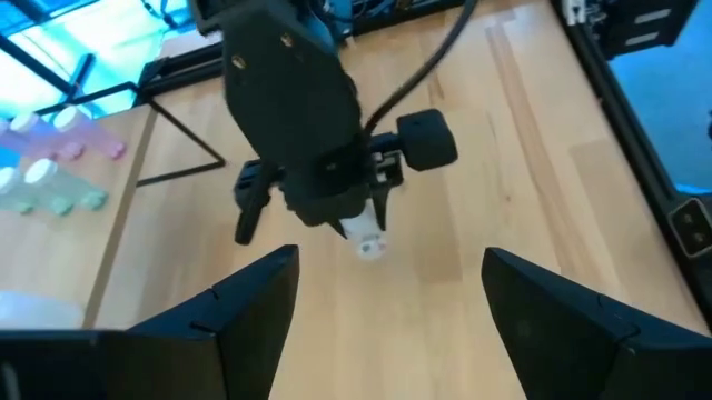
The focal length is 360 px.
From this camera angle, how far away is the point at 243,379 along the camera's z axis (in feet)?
0.23

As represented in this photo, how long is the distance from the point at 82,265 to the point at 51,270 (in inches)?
1.55

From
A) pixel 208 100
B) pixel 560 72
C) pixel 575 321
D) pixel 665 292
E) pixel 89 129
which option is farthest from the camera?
pixel 208 100

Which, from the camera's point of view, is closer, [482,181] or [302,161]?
[302,161]

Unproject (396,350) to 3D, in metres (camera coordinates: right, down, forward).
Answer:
(0.038, 0.149, 0.364)

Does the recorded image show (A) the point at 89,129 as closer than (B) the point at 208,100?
Yes

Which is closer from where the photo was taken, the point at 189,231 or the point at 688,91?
the point at 189,231

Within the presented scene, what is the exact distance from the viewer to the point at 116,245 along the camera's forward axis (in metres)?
0.35

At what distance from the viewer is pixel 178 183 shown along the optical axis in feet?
1.89

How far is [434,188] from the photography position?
43.6 centimetres

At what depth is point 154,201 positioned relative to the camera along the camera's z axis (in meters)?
0.57

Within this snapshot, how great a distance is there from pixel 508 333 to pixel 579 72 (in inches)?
18.95

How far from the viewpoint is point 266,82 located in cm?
17.0

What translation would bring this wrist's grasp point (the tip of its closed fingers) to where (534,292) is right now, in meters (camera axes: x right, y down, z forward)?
(0.029, 0.001, -0.030)

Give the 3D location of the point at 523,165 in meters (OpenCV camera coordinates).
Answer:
(0.191, -0.045, 0.417)

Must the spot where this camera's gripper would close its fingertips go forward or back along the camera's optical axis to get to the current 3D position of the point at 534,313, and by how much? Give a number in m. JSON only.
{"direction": "back", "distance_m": 0.030}

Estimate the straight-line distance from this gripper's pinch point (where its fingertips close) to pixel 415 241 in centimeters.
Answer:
30.8

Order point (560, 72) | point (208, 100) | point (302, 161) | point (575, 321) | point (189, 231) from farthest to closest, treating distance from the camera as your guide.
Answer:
point (208, 100), point (189, 231), point (560, 72), point (302, 161), point (575, 321)

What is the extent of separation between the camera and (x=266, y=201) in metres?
0.30

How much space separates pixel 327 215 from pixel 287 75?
4.15 inches

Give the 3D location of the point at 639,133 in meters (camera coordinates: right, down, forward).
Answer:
(0.306, -0.076, 0.390)

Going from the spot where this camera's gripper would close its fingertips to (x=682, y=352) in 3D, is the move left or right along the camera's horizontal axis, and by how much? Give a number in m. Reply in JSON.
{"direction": "right", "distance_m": 0.033}

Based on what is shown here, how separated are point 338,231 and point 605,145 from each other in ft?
1.03

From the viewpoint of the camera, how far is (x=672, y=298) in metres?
0.32

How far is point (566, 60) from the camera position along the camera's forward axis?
469 mm

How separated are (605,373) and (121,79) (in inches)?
122.64

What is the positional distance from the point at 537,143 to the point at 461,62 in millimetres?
176
